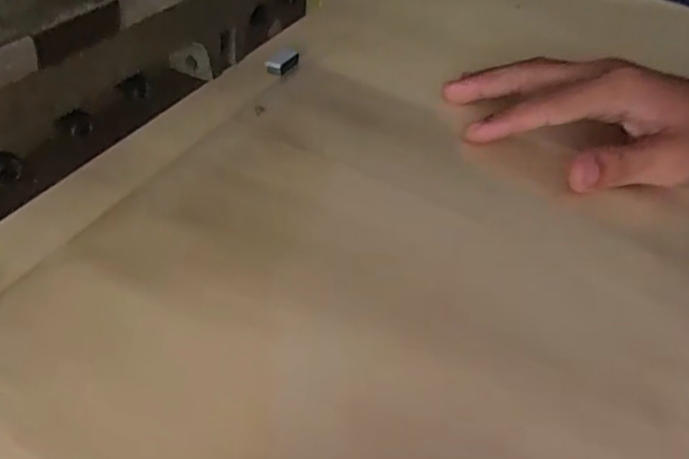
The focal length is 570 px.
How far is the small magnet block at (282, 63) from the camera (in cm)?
37.3
